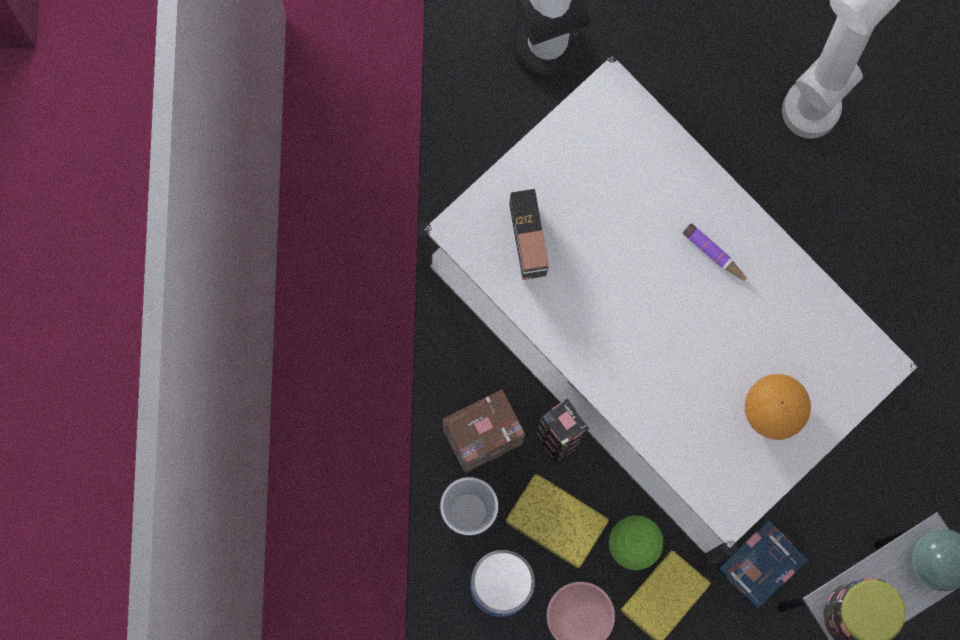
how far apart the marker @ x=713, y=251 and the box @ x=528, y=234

22 centimeters

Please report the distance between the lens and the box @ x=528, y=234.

268 centimeters

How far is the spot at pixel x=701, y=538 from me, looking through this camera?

289 centimeters

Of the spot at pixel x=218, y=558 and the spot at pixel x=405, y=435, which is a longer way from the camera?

The spot at pixel x=405, y=435

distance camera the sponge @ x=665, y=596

286 centimeters

